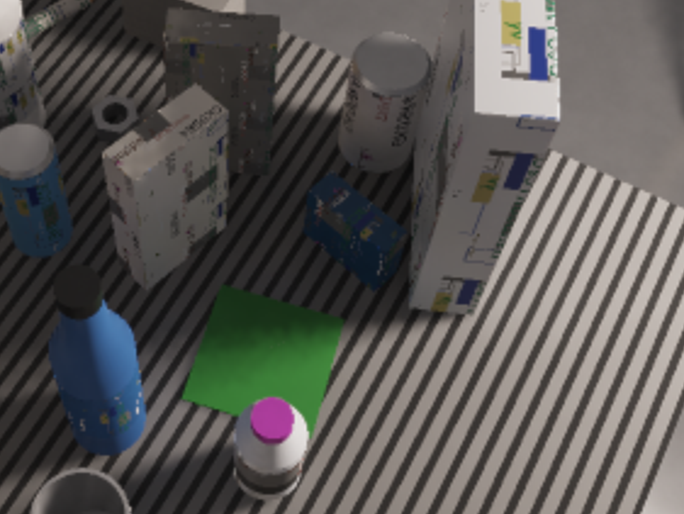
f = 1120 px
The tile at 264,354 appears at a camera distance of ninety-two centimetres.
The distance of the tile at 264,354 from the can at 383,101 is about twenty-three centimetres.
The camera sees the can at 383,101 at a depth of ninety-one centimetres.
The range from the camera to point 83,18 is one hundred seven centimetres.
